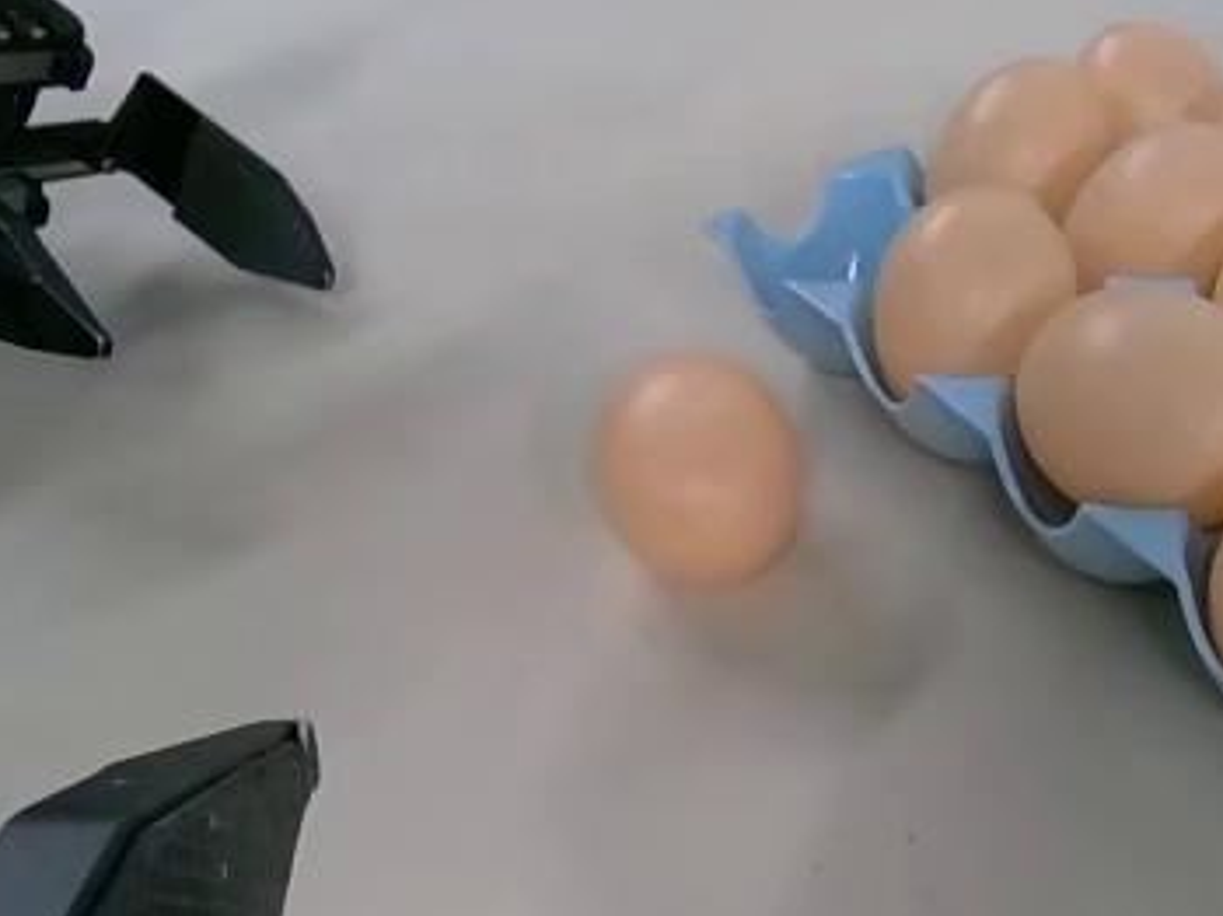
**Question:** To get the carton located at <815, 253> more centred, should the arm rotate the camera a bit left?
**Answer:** No.

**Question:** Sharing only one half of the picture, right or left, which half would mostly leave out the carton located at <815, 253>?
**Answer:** Left.

